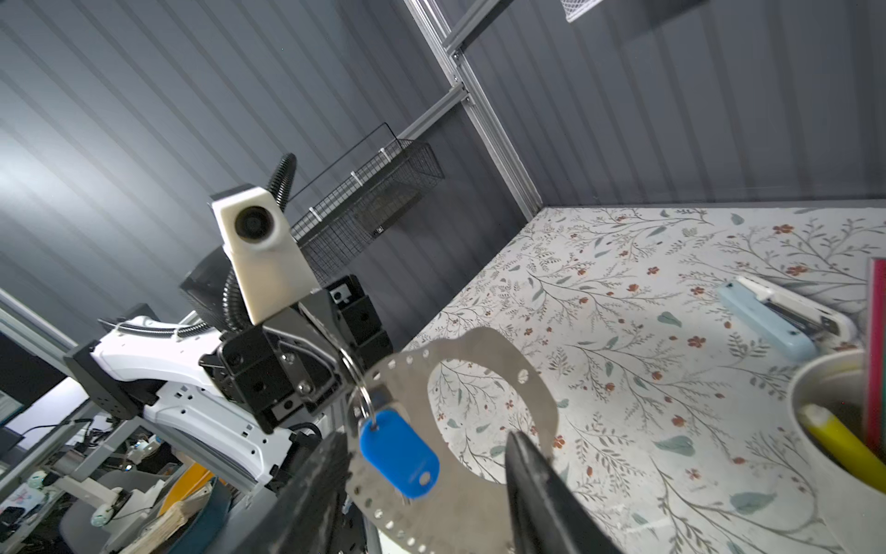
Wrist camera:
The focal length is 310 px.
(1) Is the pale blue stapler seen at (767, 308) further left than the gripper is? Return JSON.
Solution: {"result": false}
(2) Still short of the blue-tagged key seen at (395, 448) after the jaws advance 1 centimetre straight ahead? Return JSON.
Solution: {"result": true}
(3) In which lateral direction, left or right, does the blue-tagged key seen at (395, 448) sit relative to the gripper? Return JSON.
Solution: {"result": "left"}
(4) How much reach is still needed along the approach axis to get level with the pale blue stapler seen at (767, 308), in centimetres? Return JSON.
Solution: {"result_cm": 20.8}
